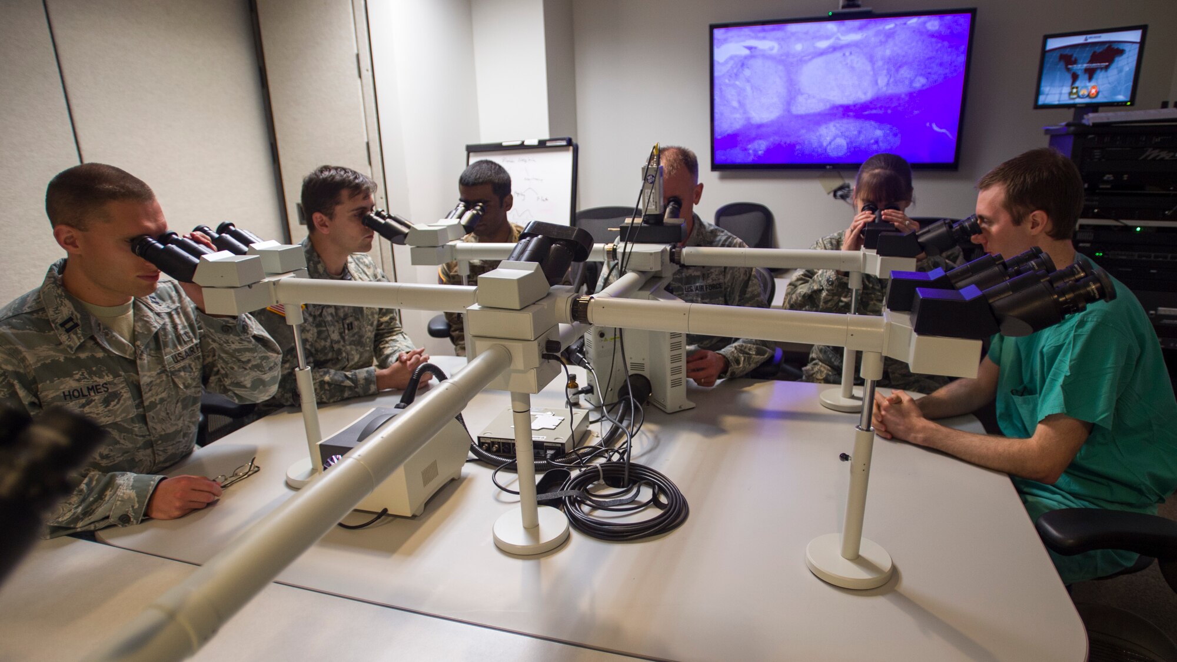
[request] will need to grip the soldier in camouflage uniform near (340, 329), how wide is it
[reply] 41 centimetres
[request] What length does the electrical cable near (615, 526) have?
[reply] 24 centimetres
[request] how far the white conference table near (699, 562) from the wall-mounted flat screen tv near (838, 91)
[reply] 320 centimetres
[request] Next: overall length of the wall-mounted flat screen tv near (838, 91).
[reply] 132 centimetres
